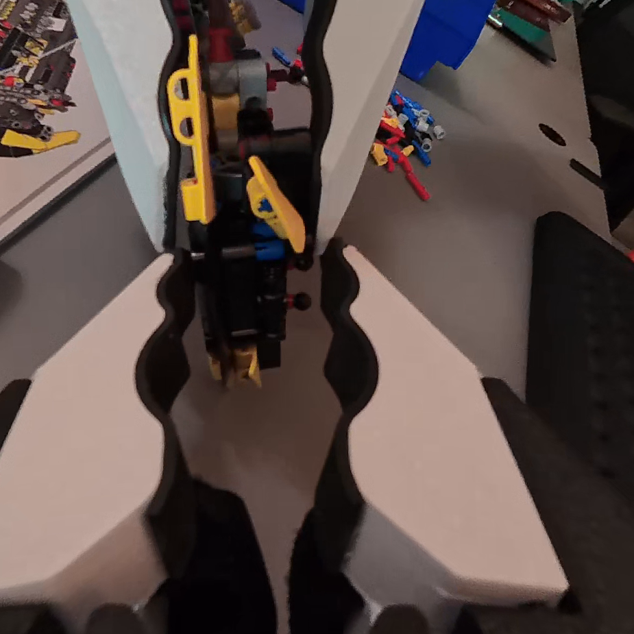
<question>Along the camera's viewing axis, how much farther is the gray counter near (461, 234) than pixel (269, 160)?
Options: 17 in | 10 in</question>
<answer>10 in</answer>
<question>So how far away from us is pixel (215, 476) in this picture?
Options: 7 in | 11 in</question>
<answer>7 in</answer>
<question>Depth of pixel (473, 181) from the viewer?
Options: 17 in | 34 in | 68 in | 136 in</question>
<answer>17 in</answer>
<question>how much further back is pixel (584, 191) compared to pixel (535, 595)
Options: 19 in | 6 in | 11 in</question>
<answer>19 in</answer>
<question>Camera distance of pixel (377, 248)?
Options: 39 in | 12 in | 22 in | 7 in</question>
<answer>12 in</answer>
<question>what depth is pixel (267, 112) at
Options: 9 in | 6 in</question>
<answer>6 in</answer>
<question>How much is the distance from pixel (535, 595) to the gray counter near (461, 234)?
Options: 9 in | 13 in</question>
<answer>13 in</answer>
